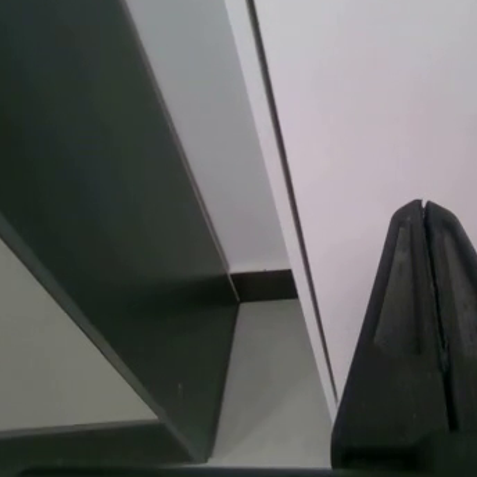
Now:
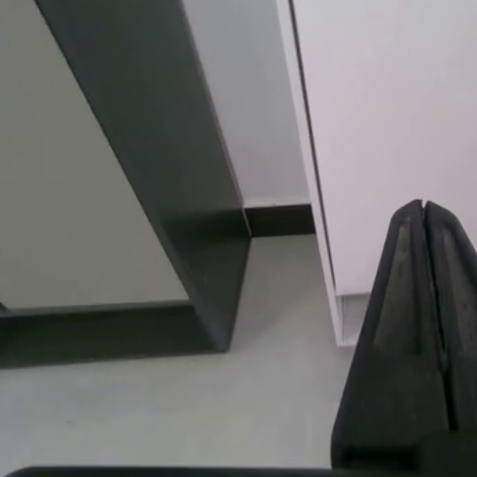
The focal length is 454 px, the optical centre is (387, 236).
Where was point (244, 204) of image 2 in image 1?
[230, 269]
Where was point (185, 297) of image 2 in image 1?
[153, 415]
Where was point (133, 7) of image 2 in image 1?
[71, 74]
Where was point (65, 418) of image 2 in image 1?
out of view
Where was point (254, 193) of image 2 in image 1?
[240, 257]
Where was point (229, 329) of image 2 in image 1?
[212, 428]
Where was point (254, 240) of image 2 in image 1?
[243, 306]
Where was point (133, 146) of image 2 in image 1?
[71, 262]
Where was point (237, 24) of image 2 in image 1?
[215, 74]
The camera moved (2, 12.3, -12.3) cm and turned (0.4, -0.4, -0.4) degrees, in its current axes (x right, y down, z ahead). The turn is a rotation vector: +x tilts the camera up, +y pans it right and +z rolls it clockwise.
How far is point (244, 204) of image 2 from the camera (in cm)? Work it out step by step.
In image 1: (230, 269)
Lens distortion: small
Corrected for the turn = (230, 269) rotated by (-0.4, 0.4, 0.4) degrees = (233, 271)
Parallax in y = 271 - 204 = 67 px
Pixels from centre = 271 - 236 = 35 px
Depth = (focal length · move down - pixels from centre · move ahead) / parallax = (454 · 12.3 - 35 · (-12.3)) / 67 = (5584.2 - (-430.5)) / 67 = 6014.7 / 67 = 89.8 cm
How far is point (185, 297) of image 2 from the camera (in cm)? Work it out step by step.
In image 1: (153, 415)
Lens distortion: small
Corrected for the turn = (153, 415) rotated by (-0.4, 0.4, 0.4) degrees = (155, 416)
Parallax in y = 416 - 297 = 119 px
Pixels from centre = 416 - 236 = 180 px
Depth = (focal length · move down - pixels from centre · move ahead) / parallax = (454 · 12.3 - 180 · (-12.3)) / 119 = (5584.2 - (-2214)) / 119 = 7798.2 / 119 = 65.5 cm
